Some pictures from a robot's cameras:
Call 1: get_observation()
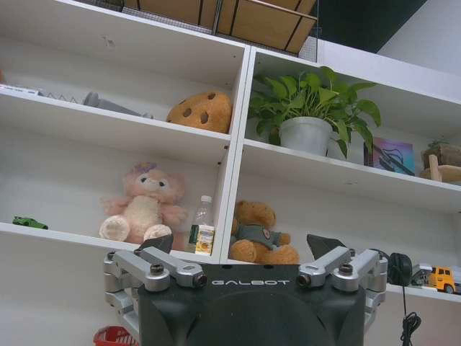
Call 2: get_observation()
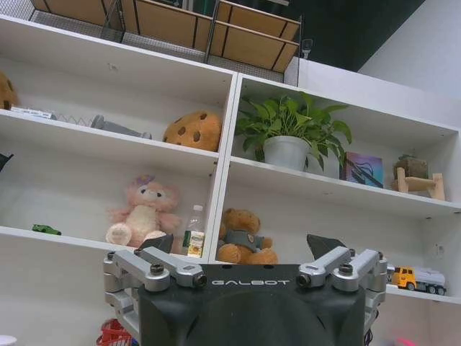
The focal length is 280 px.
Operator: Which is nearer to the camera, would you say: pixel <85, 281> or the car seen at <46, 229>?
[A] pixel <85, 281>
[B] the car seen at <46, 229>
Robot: [B] the car seen at <46, 229>
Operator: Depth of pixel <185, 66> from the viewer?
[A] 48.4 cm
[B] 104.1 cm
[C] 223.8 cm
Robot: [B] 104.1 cm
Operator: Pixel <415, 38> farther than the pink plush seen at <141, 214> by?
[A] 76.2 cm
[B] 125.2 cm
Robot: [B] 125.2 cm
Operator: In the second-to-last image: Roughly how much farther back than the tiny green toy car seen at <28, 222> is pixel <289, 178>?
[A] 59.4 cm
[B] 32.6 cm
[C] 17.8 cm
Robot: [B] 32.6 cm
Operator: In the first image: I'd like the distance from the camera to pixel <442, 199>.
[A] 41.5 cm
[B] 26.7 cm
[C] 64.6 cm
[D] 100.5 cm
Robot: [D] 100.5 cm
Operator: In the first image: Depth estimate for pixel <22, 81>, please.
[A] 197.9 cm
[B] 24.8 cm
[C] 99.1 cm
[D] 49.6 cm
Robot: [C] 99.1 cm
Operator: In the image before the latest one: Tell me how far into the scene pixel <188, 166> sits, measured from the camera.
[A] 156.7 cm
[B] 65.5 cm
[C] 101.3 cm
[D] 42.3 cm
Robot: [C] 101.3 cm
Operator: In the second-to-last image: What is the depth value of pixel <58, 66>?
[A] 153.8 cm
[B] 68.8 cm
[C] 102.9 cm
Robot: [C] 102.9 cm
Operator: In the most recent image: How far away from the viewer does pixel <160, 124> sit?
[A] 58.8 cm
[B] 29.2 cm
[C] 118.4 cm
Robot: [C] 118.4 cm
